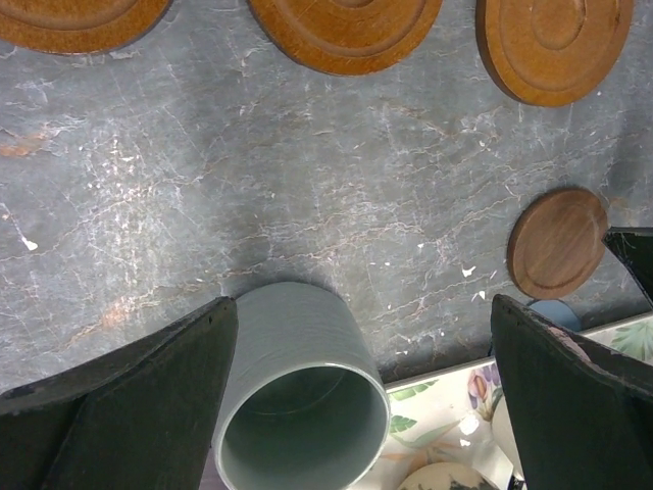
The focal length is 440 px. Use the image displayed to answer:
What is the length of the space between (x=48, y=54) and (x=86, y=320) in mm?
139

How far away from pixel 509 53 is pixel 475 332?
20.0cm

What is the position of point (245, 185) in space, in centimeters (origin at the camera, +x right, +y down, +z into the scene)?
(-4.6, -3.4, 25.8)

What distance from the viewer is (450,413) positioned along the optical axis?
1.148 feet

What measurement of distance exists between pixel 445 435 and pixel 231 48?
1.058 ft

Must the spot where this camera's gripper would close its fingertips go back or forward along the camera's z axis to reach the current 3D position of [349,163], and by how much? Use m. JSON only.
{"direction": "forward", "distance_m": 0.119}

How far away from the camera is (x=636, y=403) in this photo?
0.208ft

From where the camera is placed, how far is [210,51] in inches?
9.11

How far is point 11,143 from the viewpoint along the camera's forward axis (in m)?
0.226

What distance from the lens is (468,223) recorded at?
302mm

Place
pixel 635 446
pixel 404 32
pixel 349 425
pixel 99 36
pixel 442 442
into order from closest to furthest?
pixel 635 446, pixel 99 36, pixel 404 32, pixel 349 425, pixel 442 442

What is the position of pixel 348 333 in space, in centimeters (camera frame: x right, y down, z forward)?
(1.3, 4.9, 24.6)

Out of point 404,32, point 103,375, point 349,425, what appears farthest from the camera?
point 349,425

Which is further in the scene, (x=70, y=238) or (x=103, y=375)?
(x=70, y=238)

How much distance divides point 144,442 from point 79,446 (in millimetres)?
21

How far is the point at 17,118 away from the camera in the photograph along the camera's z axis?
0.223 m

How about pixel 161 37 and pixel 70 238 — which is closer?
pixel 161 37

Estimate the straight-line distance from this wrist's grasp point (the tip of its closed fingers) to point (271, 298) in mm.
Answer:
122

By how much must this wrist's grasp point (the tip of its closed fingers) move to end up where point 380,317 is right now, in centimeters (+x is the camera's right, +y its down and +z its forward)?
(2.6, 3.2, 16.1)

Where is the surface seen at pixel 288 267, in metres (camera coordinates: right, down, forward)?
(-0.023, 0.014, 0.281)

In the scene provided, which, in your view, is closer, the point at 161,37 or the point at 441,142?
the point at 161,37

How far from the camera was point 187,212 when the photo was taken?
25.5 centimetres

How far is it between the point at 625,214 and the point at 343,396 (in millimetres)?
265

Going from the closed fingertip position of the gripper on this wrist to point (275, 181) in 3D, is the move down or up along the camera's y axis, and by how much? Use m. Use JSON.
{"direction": "up", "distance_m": 0.056}

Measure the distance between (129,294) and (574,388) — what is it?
0.242 metres

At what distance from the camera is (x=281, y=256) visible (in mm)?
277

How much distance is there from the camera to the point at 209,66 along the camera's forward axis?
23.3 cm
